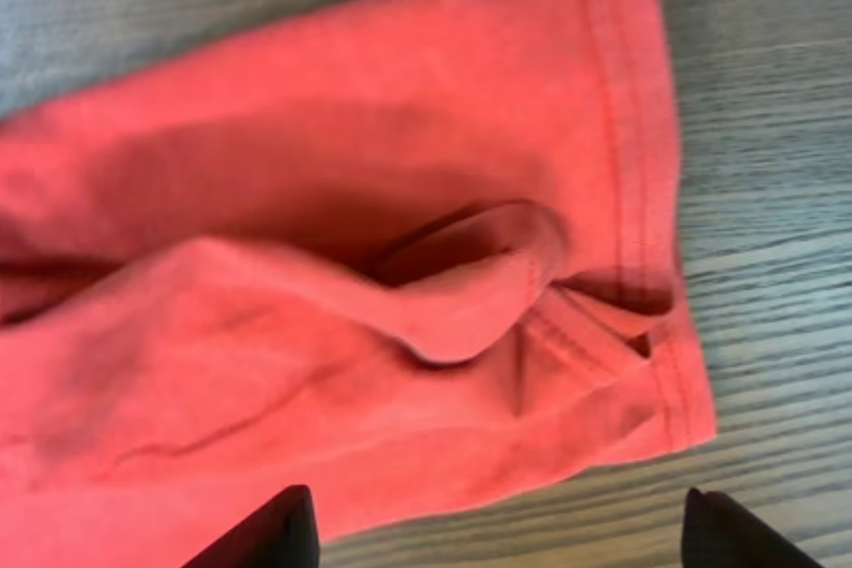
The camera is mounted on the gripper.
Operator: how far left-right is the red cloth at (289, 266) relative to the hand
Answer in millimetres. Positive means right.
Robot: -53
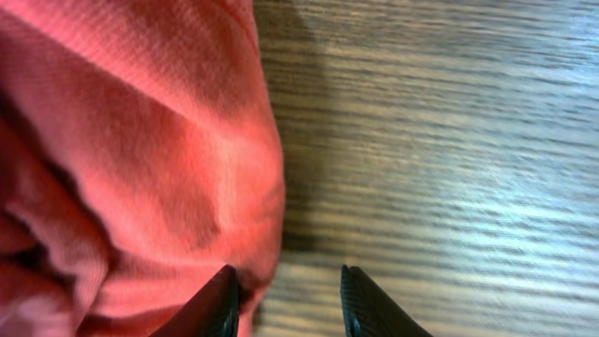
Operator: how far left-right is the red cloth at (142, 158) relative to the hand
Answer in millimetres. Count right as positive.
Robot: -43
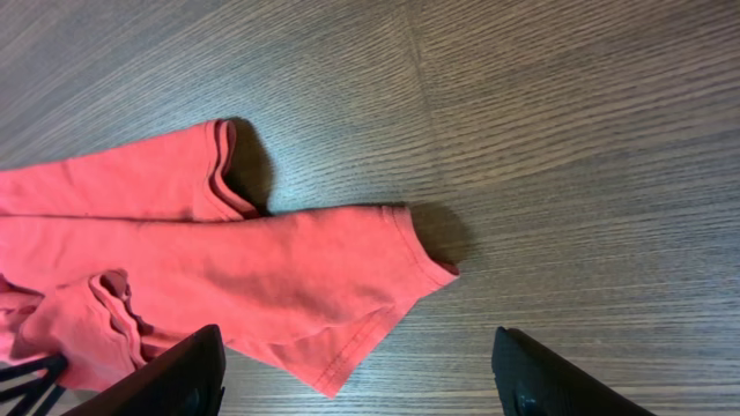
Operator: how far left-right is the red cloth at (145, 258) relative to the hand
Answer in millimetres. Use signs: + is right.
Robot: -172
